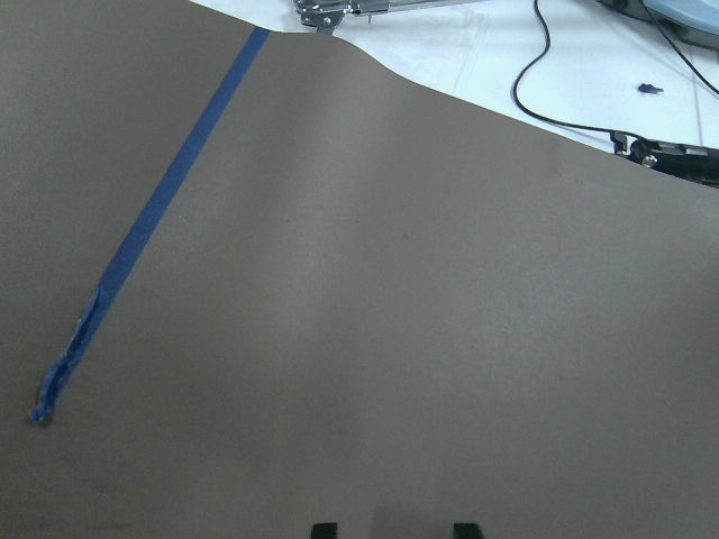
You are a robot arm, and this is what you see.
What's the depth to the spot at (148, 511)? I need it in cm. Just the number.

19.3

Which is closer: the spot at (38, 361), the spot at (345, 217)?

spot at (38, 361)

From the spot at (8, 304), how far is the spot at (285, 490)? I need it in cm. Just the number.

13.8

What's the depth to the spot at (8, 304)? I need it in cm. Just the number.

21.7

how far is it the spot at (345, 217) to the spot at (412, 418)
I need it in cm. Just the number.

10.7

